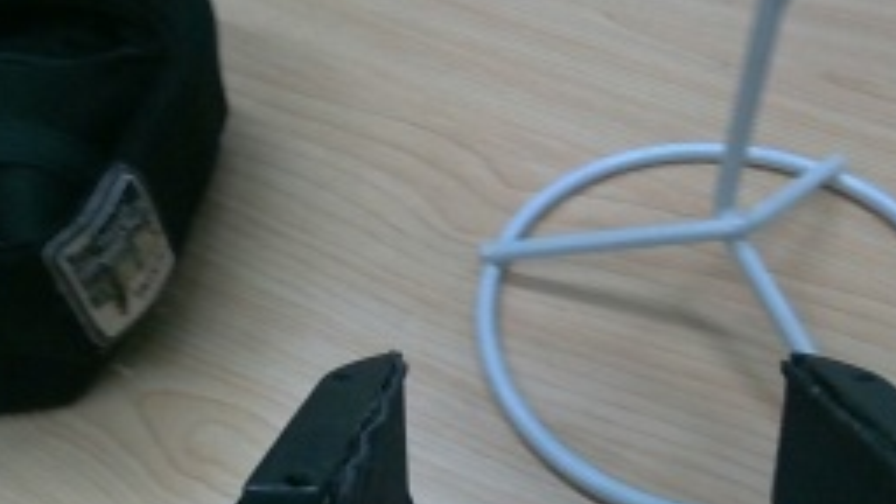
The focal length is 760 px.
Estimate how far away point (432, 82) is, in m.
0.285
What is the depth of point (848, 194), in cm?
23.4
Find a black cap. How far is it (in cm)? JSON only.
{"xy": [5, 89], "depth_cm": 21.8}
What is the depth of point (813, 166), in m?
0.237
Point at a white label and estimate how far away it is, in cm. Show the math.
Location: (110, 257)
Edge pixels: (79, 220), (155, 297)
Span in the image = √((155 − 79)² + (297 − 220)²) = 108 px
Physical span ≈ 2.7 cm
Depth = focal length × physical span ÷ span in the image = 760 × 2.7 ÷ 108 = 19.0 cm
